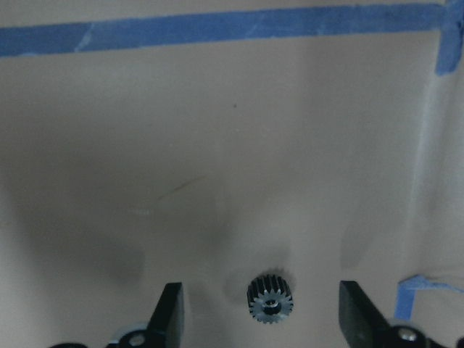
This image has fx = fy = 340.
<question>How far away is the gear from the hand's fingertips?</question>
<answer>0.5 cm</answer>
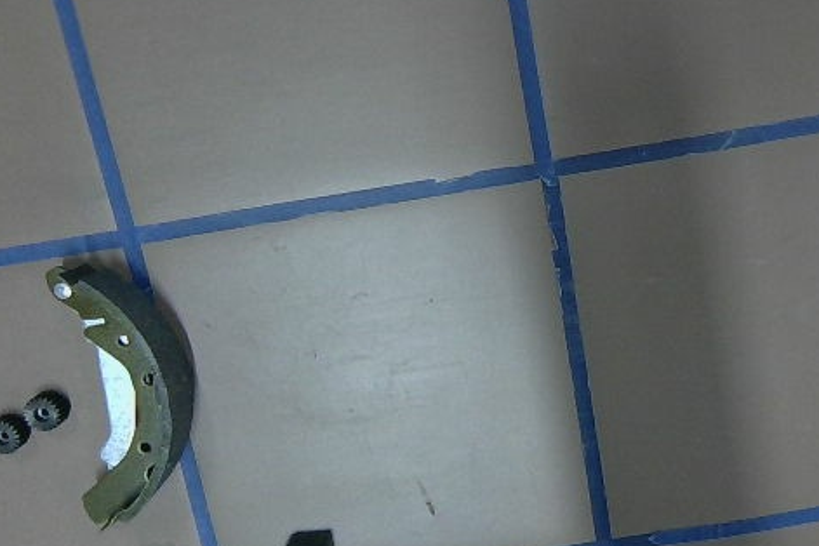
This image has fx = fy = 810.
<question>How far away is the gear at (47, 409) from the hand's fingertips?
A: 42.1 cm
B: 65.7 cm
C: 27.0 cm</question>
<answer>A: 42.1 cm</answer>
